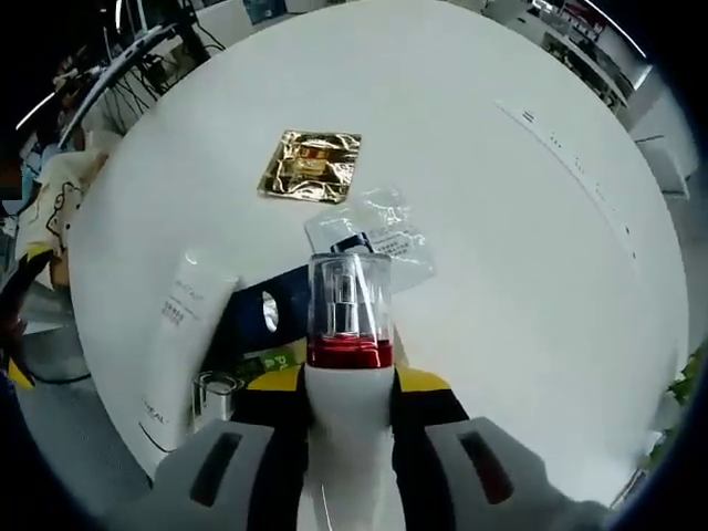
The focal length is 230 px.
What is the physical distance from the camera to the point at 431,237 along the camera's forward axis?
14.2 centimetres

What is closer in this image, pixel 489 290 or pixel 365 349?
pixel 365 349

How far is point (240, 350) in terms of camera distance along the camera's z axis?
0.413ft

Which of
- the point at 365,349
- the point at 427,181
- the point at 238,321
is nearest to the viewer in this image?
the point at 365,349

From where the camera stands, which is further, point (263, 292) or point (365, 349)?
point (263, 292)

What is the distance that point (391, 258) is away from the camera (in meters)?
0.140

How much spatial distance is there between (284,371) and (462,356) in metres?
0.103

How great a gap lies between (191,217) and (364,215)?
5.48 inches

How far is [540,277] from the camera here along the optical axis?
13.2 centimetres

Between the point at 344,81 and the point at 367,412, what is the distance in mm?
268

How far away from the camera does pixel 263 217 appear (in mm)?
151

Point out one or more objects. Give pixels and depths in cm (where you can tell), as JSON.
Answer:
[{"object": "long white tube", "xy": [183, 343], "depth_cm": 11.3}, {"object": "dark blue box", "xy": [271, 316], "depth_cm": 13.0}, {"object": "gold sachet", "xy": [312, 166], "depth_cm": 15.7}, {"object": "white bottle", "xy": [349, 443], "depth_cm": 8.2}, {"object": "clear packet", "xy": [371, 232]}, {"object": "clear cap", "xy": [349, 293]}]

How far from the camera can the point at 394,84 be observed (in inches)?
7.04

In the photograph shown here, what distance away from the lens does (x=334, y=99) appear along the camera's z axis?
176mm

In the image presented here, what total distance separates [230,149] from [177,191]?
64mm

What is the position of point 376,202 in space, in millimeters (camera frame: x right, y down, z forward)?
(17, -42, 149)

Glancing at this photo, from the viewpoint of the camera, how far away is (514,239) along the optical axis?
0.139 m

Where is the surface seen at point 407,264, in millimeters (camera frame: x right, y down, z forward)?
(34, -1, 139)
